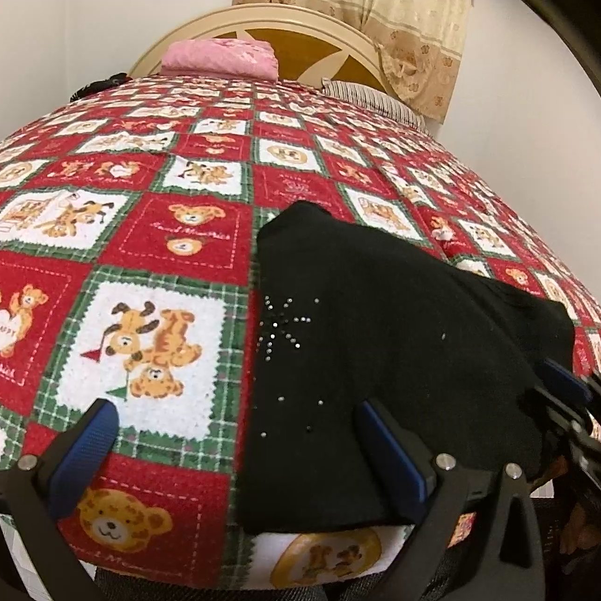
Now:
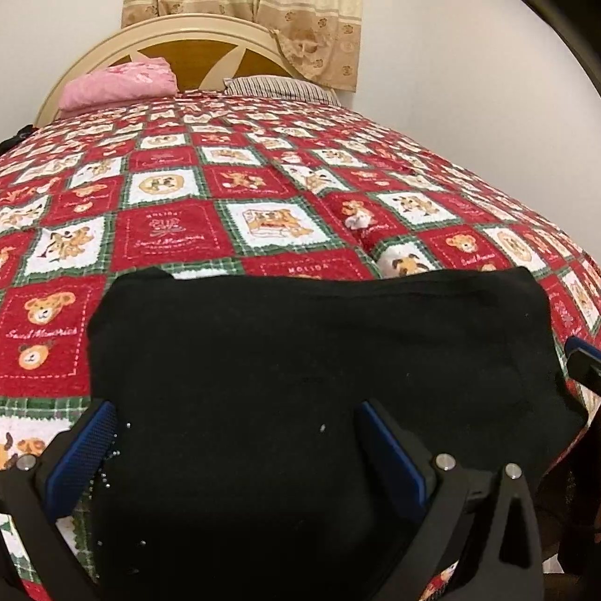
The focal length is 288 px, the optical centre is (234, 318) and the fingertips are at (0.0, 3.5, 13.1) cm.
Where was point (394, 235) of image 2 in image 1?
[468, 252]
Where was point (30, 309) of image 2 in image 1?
[176, 211]
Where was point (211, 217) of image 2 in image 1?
[333, 193]
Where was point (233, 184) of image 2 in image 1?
[347, 174]
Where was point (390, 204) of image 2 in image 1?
[467, 229]
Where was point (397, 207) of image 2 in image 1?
[472, 233]
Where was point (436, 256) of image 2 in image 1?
[497, 278]
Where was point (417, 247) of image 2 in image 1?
[484, 267]
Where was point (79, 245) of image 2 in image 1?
[220, 177]
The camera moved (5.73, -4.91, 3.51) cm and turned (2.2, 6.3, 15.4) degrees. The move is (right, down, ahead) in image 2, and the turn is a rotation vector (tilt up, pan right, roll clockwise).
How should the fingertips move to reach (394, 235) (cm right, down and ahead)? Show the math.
In image 1: (468, 252)
Lens distortion: too large to triangulate
Depth by eye ≈ 22.0 cm
Right of the camera ≈ 14.3 cm
Down from the camera ≈ -7.4 cm
Offset = (right, down, depth) − fingertips = (14.3, -7.4, 22.0) − (0.0, 3.5, 13.1) = (14.3, -10.9, 8.9) cm
If I closed now, would that point be between the fingertips? no
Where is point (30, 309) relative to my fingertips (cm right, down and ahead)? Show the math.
In image 1: (176, 211)
Lens distortion: too large to triangulate
Depth by eye ≈ 16.3 cm
Right of the camera ≈ -14.1 cm
Down from the camera ≈ -0.6 cm
Offset = (right, down, depth) − fingertips = (-14.1, -0.6, 16.3) − (0.0, 3.5, 13.1) = (-14.1, -4.1, 3.2) cm
If I closed now, would that point be between the fingertips? no
